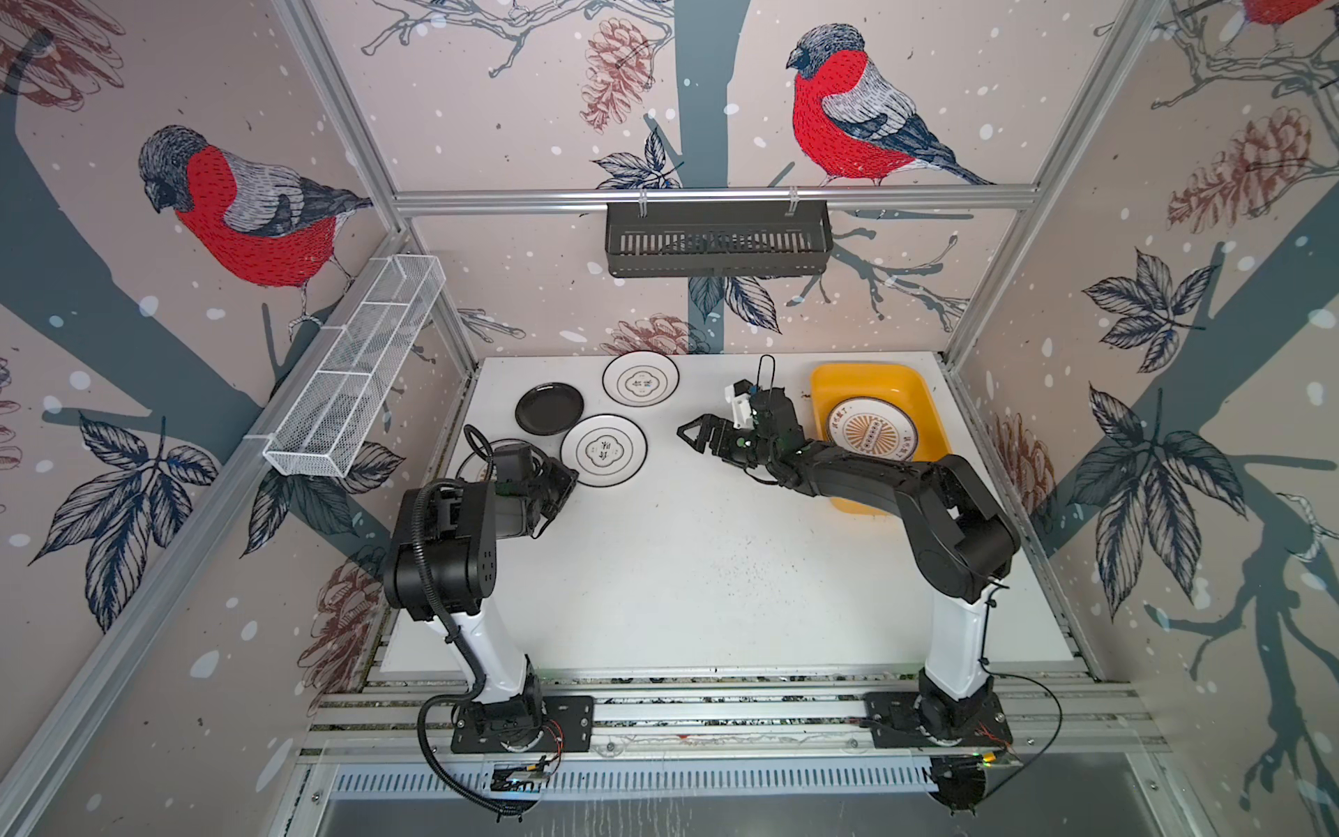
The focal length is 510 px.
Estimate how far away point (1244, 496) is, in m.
0.60
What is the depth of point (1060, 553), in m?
0.92
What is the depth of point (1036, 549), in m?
0.97
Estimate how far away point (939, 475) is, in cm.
56.7
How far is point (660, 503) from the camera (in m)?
0.98
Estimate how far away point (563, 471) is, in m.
0.91
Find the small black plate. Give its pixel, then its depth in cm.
(549, 408), 112.7 cm
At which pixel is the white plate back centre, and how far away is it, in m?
(633, 379), 1.184 m
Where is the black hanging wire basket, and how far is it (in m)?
(765, 244), 1.066 m
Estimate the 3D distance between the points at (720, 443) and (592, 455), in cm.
32.6
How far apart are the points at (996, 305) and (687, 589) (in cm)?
89.3
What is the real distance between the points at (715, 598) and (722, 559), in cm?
6.6
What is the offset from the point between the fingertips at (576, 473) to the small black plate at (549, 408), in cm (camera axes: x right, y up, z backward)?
-8.5, 13.0, -11.3
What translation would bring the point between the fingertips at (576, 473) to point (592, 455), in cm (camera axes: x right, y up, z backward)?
2.7, 3.3, -3.0
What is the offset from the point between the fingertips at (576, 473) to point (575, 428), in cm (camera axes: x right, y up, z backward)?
-1.5, 8.8, -5.5
